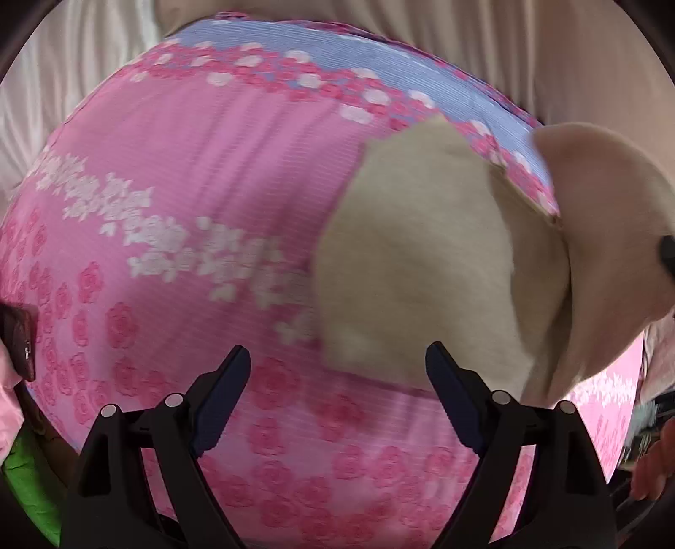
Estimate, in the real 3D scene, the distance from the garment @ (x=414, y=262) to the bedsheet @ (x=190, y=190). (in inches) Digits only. 7.7
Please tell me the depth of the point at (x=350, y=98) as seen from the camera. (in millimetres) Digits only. 257
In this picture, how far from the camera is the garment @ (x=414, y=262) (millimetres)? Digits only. 179
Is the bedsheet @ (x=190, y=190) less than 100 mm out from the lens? No
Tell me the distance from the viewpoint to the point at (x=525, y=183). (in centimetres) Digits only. 28.8
